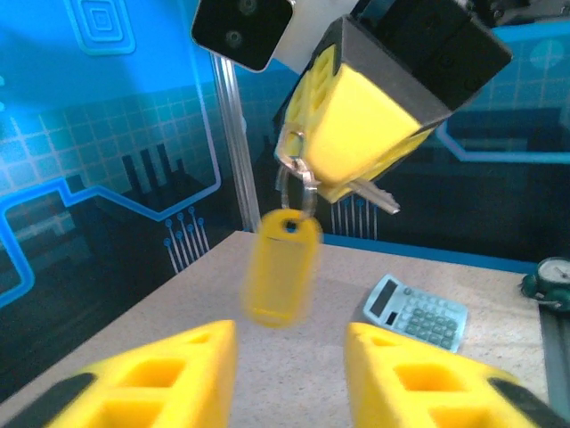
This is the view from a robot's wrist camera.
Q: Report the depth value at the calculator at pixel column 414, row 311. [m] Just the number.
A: 0.562
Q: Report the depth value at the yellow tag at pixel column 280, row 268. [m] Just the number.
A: 0.137
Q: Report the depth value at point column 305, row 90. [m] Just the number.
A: 0.149
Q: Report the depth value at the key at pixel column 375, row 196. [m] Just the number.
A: 0.129
